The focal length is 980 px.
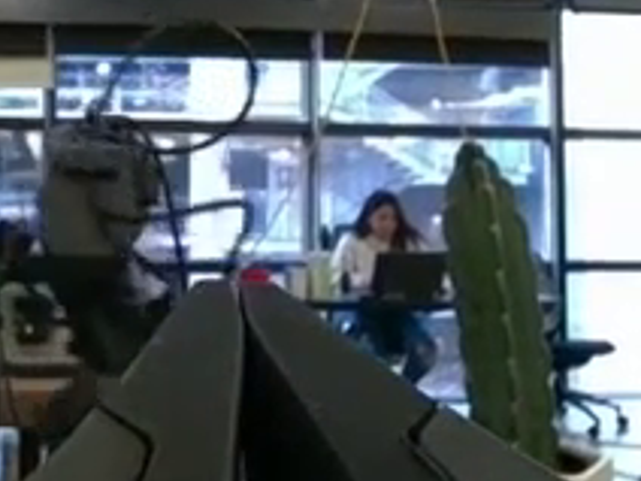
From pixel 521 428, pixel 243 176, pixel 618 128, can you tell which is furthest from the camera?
pixel 618 128

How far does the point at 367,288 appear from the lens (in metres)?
4.696

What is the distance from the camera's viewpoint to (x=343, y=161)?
5036 millimetres

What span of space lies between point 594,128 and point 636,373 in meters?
1.280

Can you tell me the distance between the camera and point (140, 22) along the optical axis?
4.784m

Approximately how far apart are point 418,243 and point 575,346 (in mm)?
1005

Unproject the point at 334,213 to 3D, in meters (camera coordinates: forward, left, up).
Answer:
(5.017, -0.051, 0.144)

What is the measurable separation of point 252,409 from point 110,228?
1.692 feet

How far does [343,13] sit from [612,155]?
1602 millimetres

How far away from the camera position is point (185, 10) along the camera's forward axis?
484.5 centimetres

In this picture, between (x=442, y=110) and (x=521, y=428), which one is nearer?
(x=521, y=428)

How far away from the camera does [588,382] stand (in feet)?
17.832

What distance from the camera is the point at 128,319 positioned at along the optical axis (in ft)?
1.999

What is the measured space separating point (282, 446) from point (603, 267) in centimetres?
548.3

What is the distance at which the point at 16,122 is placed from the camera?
4.632m

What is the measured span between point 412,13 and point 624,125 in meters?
1.259

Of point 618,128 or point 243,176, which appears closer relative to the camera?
point 243,176

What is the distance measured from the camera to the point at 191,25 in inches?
190.57

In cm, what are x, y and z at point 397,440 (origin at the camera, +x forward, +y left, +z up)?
(7.2, -0.5, -1.4)

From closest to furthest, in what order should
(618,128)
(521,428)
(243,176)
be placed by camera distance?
(521,428)
(243,176)
(618,128)

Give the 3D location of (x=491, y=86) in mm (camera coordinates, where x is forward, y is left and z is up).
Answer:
(5252, -865, 809)

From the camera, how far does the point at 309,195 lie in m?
4.990

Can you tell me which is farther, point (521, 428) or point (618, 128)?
point (618, 128)
